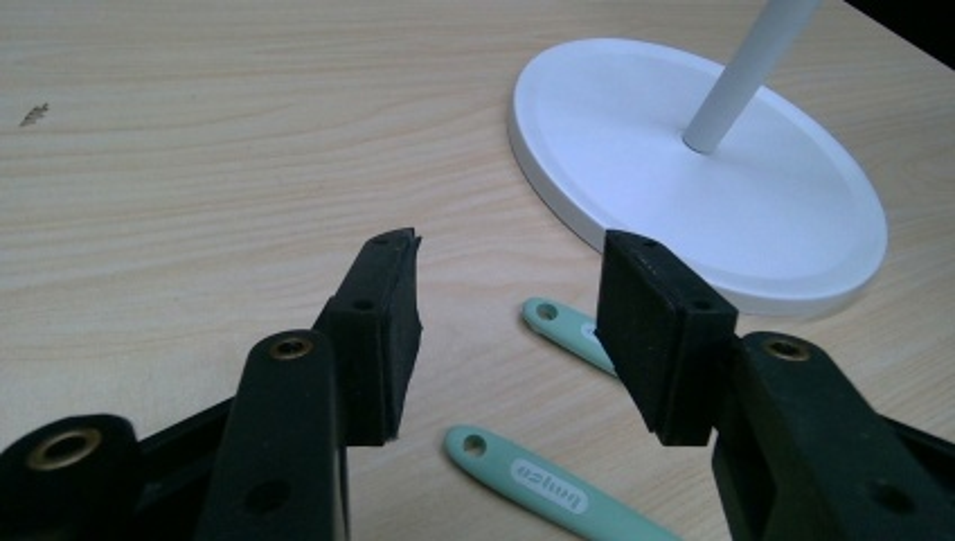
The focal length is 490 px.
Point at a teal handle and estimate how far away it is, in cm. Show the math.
Location: (552, 318)
Opposite edges: (565, 346), (583, 314)
Size in pixels = √((583 - 565)² + (346 - 314)²) = 37 px
True size ≈ 1.4 cm
Distance = focal length · true size / size in pixels = 490 · 1.4 / 37 = 18.5 cm
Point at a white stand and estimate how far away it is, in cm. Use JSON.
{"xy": [760, 208], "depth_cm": 24.4}
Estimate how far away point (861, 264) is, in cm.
23.1
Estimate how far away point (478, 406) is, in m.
0.162
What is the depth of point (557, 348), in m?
0.182
